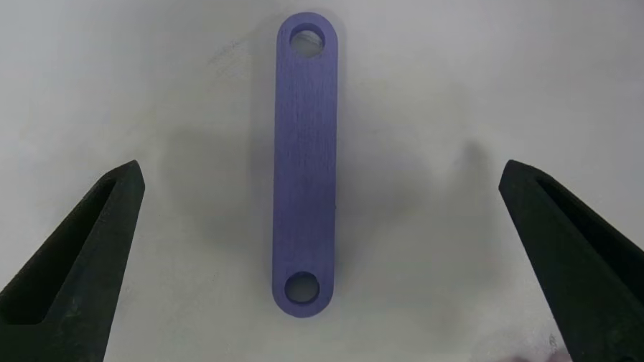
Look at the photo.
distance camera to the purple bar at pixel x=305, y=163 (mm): 133
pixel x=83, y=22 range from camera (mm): 136
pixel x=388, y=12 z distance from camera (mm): 145
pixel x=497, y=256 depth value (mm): 145
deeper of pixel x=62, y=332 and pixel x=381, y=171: pixel x=381, y=171
